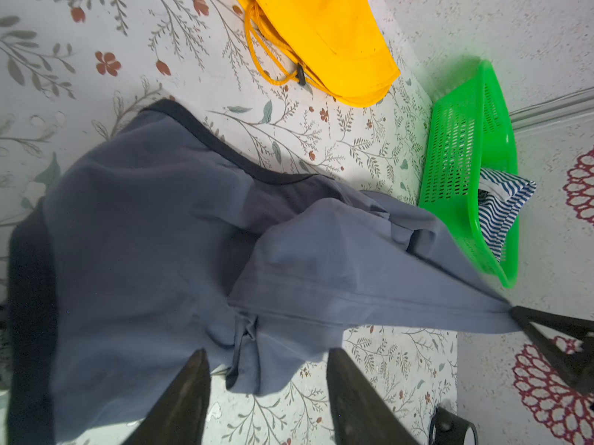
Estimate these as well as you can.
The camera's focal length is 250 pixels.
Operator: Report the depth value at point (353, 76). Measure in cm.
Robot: about 33.6 cm
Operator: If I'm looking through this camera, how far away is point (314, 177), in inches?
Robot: about 10.9 in
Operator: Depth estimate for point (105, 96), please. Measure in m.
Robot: about 0.162 m
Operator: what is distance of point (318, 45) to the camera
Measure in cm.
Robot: about 28.9 cm
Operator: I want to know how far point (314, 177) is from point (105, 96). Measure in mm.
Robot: about 193 mm
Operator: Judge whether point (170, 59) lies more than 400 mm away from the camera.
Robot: no
